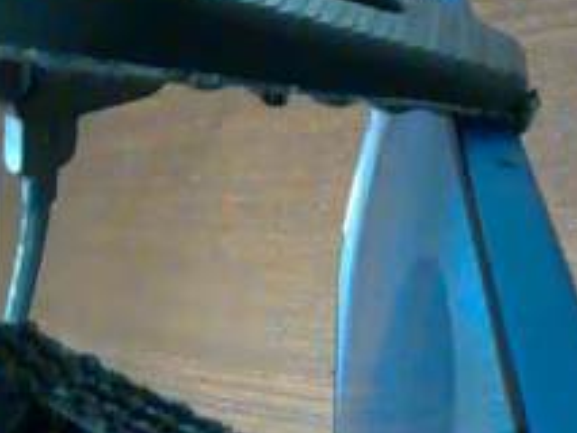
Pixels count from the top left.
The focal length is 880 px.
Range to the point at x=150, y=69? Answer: About 84 mm.
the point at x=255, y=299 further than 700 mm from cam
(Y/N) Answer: N
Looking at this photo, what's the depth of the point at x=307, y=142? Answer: It's roughly 419 mm from the lens.
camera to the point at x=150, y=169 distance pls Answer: Maybe 527 mm.
